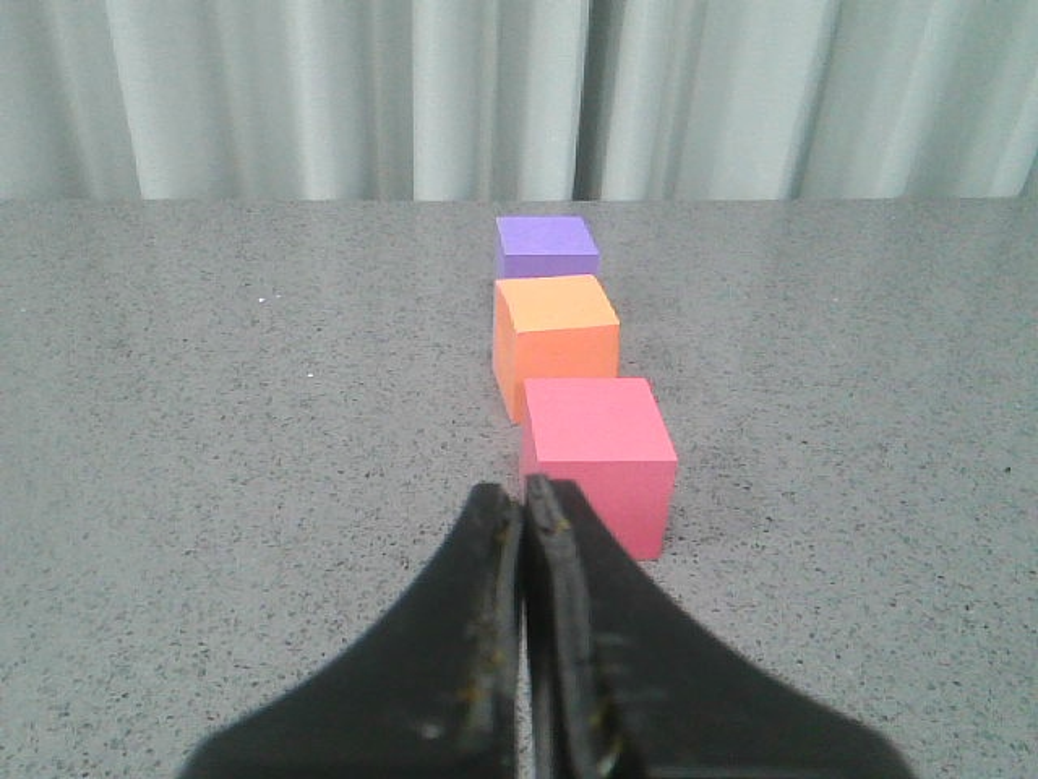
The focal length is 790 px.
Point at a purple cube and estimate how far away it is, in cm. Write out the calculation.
Location: (536, 244)
Edges: (498, 246), (596, 246)
Apparent size = 596 - 498 = 98 px
Actual size ≈ 6.2 cm
Depth = focal length * actual size / apparent size = 790 * 6.2 / 98 = 50.0 cm
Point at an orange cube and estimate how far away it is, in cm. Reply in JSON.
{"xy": [557, 323], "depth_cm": 42.1}
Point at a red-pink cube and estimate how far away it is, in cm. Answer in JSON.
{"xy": [596, 434], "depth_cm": 34.5}
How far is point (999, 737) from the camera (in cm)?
30.0
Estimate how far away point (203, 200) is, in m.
0.69
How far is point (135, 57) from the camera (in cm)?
62.4
